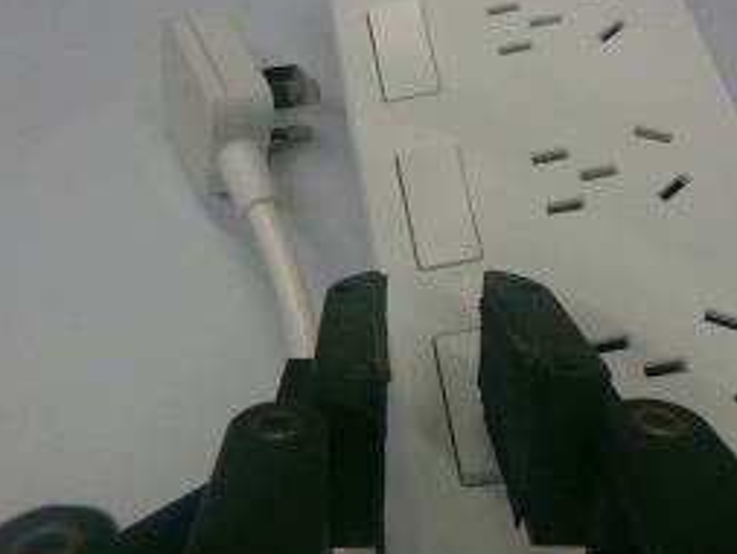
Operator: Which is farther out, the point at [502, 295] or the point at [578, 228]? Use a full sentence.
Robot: Between the point at [578, 228] and the point at [502, 295], the one that lies farther from the camera is the point at [578, 228].
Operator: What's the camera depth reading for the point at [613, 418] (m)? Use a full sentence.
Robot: From the viewpoint of this photo, the point at [613, 418] is 0.071m away.
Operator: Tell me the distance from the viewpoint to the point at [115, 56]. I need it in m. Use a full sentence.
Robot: The point at [115, 56] sits 0.203m from the camera.
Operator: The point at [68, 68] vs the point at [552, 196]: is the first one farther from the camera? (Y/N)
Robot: Y
